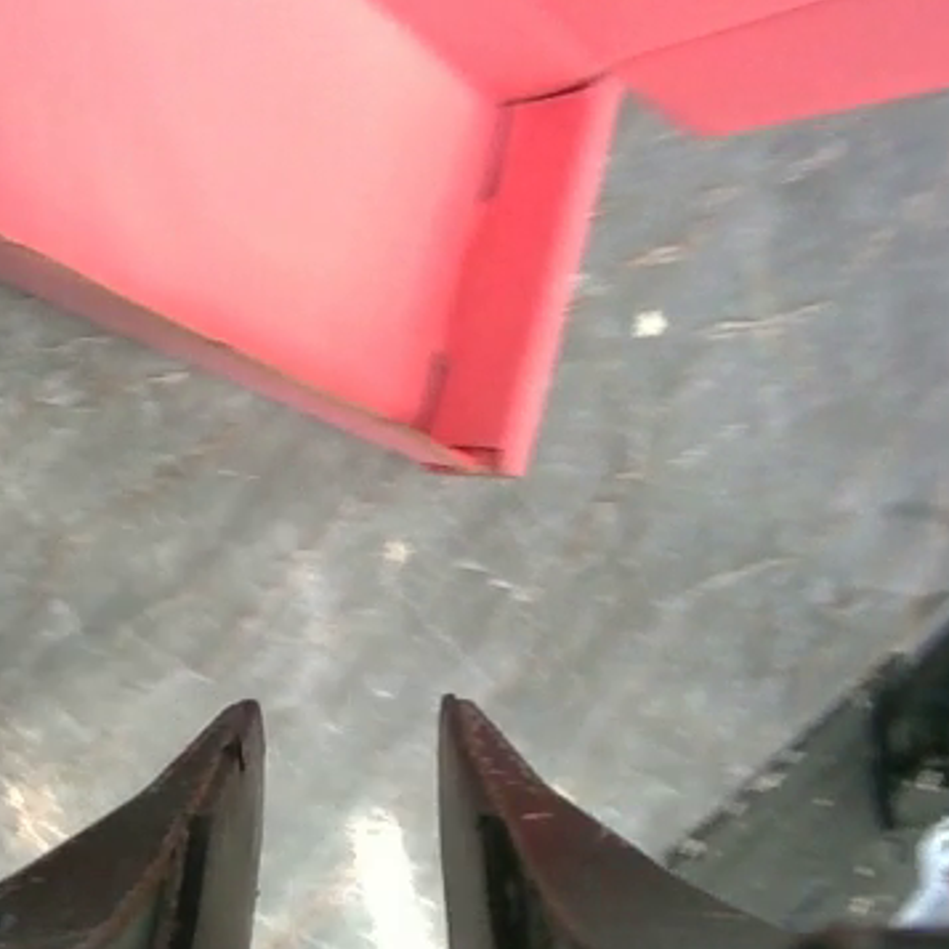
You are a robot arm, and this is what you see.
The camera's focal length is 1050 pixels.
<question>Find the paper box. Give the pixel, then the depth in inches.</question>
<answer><163, 195>, 7 inches</answer>
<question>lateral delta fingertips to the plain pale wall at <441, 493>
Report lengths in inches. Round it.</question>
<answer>I don't see any plain pale wall in this image.</answer>
